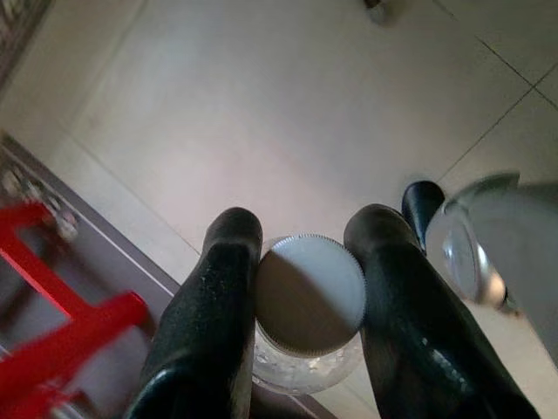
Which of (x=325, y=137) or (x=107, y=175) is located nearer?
(x=325, y=137)

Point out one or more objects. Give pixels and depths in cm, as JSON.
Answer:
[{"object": "white ribbed cap", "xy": [310, 297], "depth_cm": 7.8}]

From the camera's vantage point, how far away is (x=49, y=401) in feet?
2.57

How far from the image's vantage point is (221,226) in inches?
3.41

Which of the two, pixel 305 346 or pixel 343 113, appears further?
pixel 343 113

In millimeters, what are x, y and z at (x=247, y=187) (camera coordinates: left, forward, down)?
(69, 640, -38)

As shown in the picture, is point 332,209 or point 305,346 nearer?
point 305,346

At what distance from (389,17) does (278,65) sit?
18.5 cm

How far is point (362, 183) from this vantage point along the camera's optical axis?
1.953ft

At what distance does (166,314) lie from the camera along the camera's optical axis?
6.2cm

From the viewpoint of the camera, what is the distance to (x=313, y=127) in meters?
0.59

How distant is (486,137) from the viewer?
0.55 meters

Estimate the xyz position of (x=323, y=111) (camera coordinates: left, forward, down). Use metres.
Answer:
(-0.062, 0.586, -0.160)

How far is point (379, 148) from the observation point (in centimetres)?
58.0

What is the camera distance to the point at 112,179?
69.6cm

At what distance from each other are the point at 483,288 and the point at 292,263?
0.771ft

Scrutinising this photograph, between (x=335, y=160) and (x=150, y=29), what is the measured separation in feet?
1.32

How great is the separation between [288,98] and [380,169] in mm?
194
